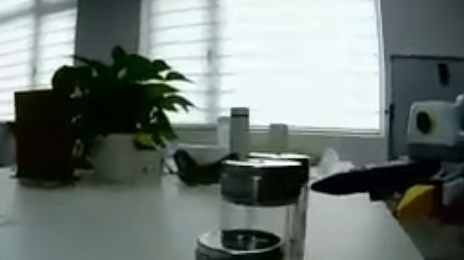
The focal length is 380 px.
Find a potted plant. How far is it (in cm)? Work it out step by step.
Position in the image: (122, 100)
Edge pixels: (111, 63), (159, 173)
Size in pixels = sqrt((159 - 111)^2 + (173 - 63)^2) = 120 px
True size ≈ 32.7 cm
Depth = focal length * true size / size in pixels = 380 * 32.7 / 120 = 103.6 cm
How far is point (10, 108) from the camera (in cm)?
339.4
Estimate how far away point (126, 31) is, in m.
2.80
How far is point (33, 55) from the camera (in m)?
3.26
